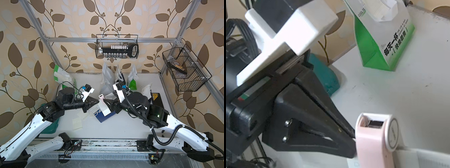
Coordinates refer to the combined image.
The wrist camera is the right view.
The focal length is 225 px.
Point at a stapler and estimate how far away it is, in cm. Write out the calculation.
Pixel: (375, 162)
Edges: (359, 161), (394, 161)
Size in pixels = 394 − 359 = 35 px
True size ≈ 2.9 cm
Distance from the camera = focal length × true size ÷ size in pixels = 225 × 2.9 ÷ 35 = 18.6 cm
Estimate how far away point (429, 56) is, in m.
0.71
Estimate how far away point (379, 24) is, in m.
0.65
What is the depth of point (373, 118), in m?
0.20
